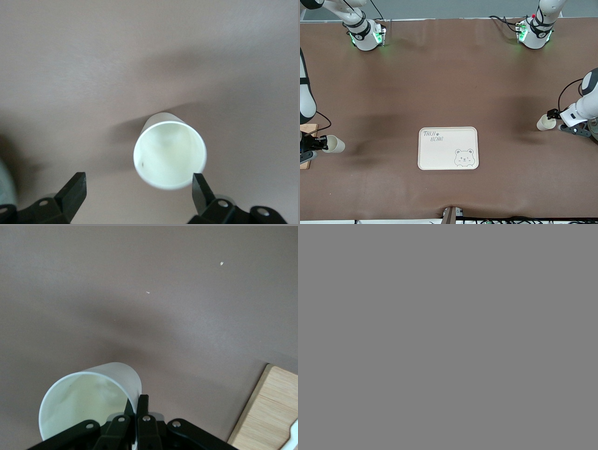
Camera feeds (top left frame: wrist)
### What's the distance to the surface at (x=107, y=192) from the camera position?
~0.292 m

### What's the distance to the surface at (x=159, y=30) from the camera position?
~0.235 m

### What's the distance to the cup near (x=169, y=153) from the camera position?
~0.252 m

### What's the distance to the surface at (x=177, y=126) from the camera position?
~0.261 m

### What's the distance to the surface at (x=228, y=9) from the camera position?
~0.231 m

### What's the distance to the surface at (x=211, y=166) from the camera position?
~0.284 m

